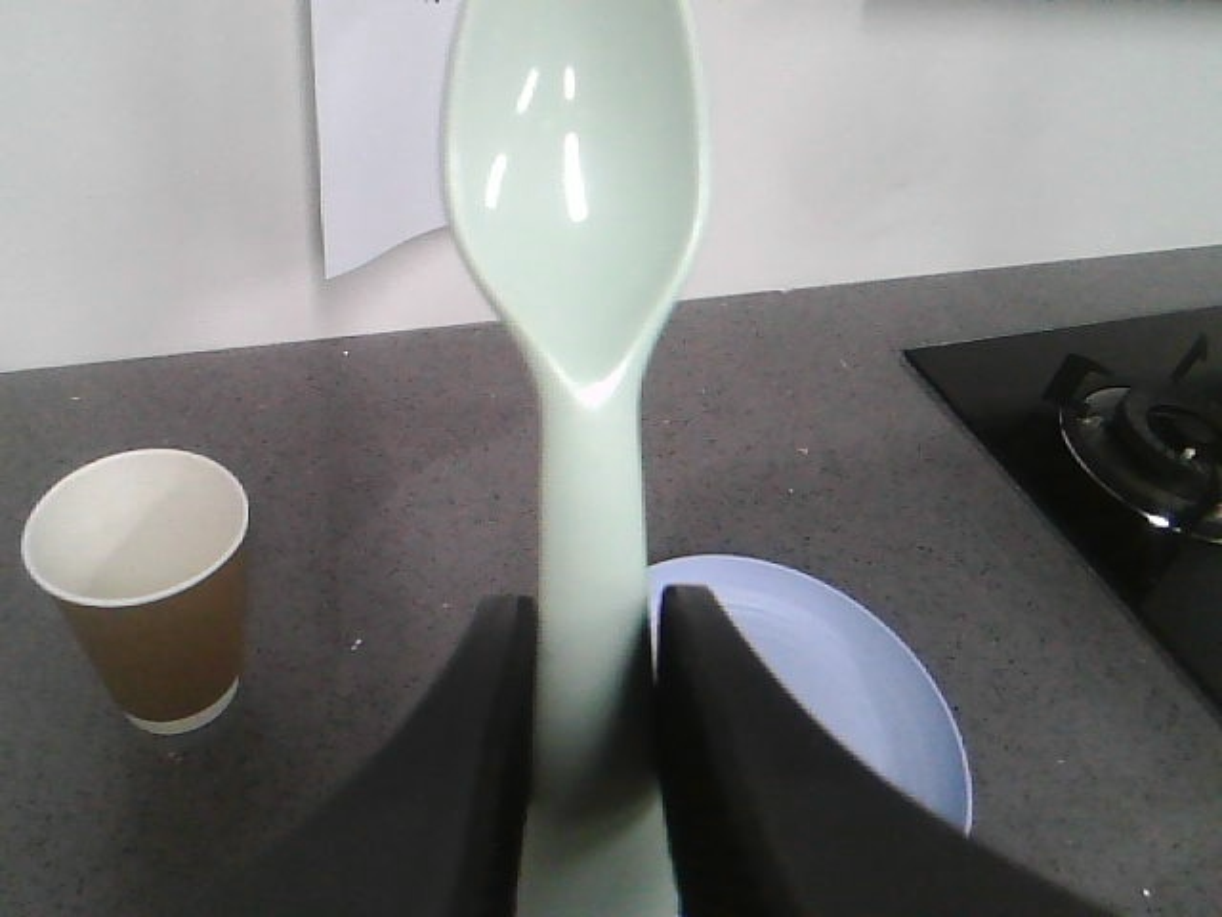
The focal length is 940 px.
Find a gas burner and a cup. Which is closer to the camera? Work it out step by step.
Gas burner: pixel (1148, 440), depth ≈ 70.8 cm
Cup: pixel (134, 543), depth ≈ 46.4 cm
Compare the depths: 46.4 < 70.8
Closer to the camera: cup
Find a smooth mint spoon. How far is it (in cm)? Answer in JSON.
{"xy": [575, 125], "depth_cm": 12.7}
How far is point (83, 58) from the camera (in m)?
0.54
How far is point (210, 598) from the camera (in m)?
0.42
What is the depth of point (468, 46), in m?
0.13
